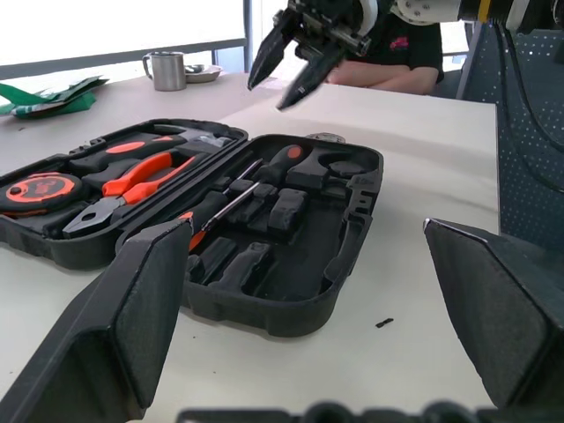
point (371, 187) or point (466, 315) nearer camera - point (466, 315)
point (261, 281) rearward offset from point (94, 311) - 0.147 metres
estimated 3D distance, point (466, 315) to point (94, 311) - 0.078 metres
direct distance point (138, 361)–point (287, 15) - 0.303 metres
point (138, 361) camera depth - 0.066 metres
